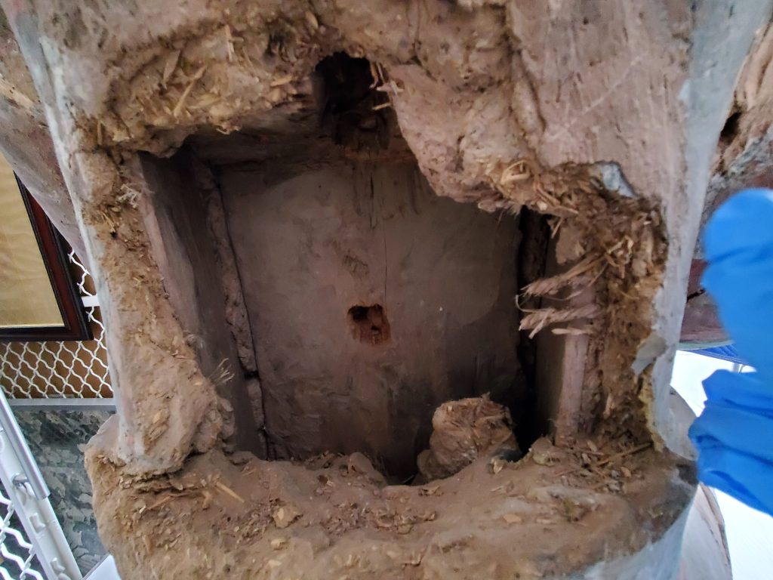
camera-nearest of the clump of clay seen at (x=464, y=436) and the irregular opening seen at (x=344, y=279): The clump of clay
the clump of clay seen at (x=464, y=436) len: 5.5 cm
